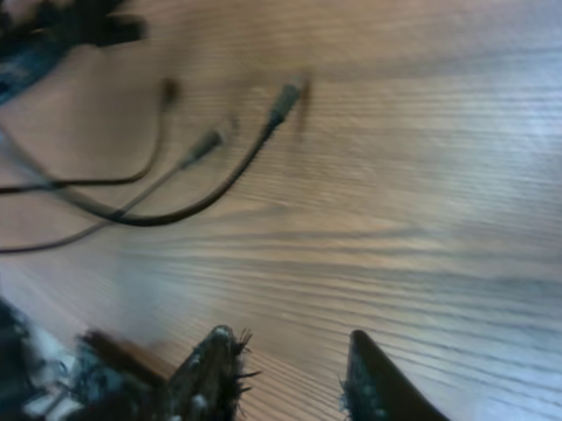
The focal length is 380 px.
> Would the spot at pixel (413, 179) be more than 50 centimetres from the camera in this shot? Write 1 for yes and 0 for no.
0
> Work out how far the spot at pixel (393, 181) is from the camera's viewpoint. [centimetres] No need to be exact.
22 centimetres from the camera.
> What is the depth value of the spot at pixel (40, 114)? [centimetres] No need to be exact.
I'd say 53 centimetres.
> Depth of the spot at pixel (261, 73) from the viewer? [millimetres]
268 millimetres, roughly.
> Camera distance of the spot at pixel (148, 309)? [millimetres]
It's about 416 millimetres away.
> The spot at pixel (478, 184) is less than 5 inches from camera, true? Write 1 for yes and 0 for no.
0
